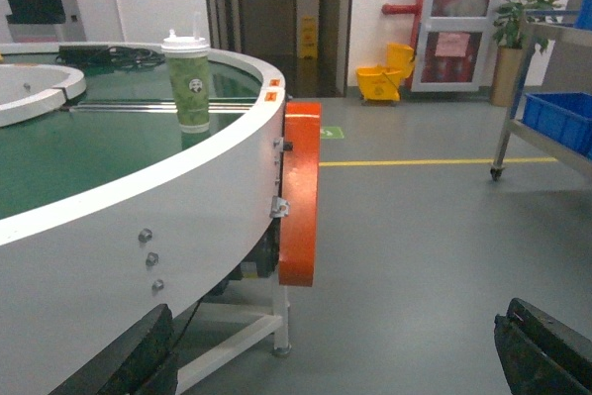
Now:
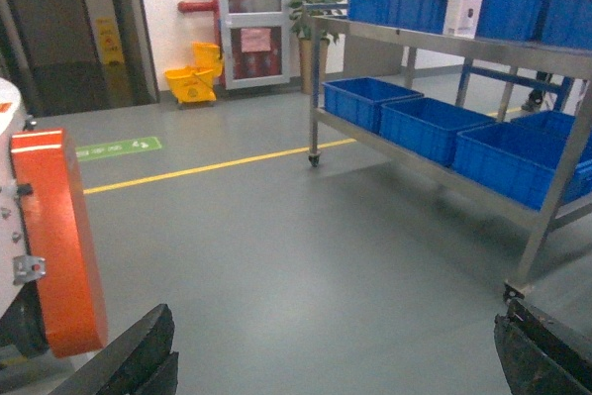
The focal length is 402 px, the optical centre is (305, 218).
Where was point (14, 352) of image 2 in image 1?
[253, 269]
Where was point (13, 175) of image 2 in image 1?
[282, 134]
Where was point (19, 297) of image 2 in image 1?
[268, 227]
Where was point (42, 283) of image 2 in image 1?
[284, 221]
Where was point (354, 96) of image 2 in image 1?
[564, 111]
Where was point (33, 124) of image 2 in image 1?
[290, 98]
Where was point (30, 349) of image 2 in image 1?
[262, 270]
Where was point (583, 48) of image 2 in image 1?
out of view
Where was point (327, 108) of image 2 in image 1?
[525, 121]
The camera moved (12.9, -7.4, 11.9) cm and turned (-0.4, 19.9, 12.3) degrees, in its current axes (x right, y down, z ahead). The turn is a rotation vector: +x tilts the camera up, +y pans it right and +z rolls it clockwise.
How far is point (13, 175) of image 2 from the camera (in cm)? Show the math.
Same point in image 1: (282, 134)
Lens distortion: small
Corrected for the turn = (282, 134) rotated by (0.4, -19.9, -12.3) degrees = (114, 147)
Parallax in x = 114 - 13 = 101 px
Pixels from centre = 114 - 305 = -191 px
Depth = (focal length * move right - pixels from centre * move ahead) / parallax = (402 * 12.9 - (-191) * 11.9) / 101 = (5185.8 - (-2272.9)) / 101 = 7458.7 / 101 = 73.8 cm
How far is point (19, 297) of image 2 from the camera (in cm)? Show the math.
Same point in image 1: (268, 227)
Lens distortion: small
Corrected for the turn = (268, 227) rotated by (0.4, -19.9, -12.3) degrees = (120, 249)
Parallax in x = 120 - 19 = 101 px
Pixels from centre = 120 - 305 = -185 px
Depth = (focal length * move right - pixels from centre * move ahead) / parallax = (402 * 12.9 - (-185) * 11.9) / 101 = (5185.8 - (-2201.5)) / 101 = 7387.3 / 101 = 73.1 cm
